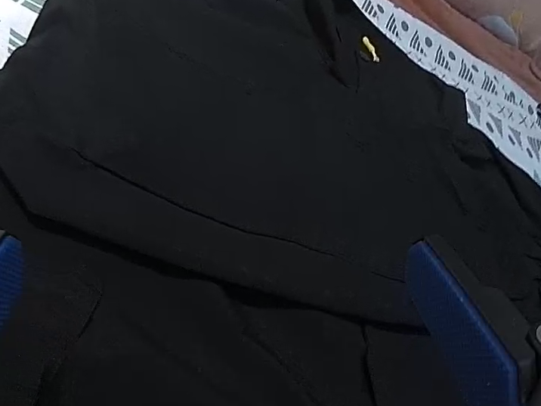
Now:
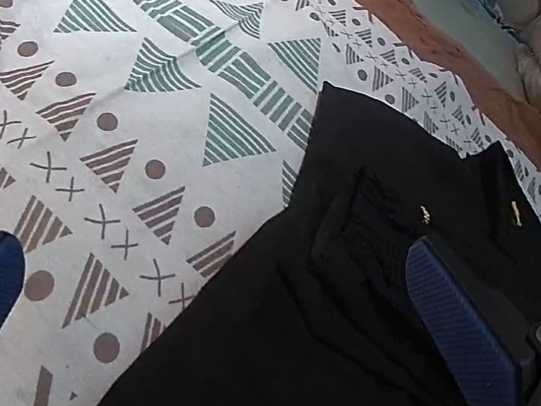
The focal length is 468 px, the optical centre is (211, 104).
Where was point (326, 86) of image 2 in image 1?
out of view
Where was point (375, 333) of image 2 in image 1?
[132, 205]
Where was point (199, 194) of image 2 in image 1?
out of view
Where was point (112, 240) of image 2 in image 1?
out of view
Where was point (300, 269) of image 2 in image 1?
[3, 137]
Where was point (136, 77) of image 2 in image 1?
out of view
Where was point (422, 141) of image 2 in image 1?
out of view
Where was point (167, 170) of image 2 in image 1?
out of view
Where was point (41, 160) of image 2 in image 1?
out of view
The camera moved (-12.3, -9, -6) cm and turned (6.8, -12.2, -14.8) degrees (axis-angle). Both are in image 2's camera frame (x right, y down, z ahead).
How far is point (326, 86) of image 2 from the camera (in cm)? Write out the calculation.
Match in image 1: out of view, so can't triangulate
Estimated depth ≈ 48.0 cm
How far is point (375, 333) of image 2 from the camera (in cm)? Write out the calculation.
Match in image 1: (132, 205)
Lens distortion: too large to triangulate
Estimated depth ≈ 28.9 cm
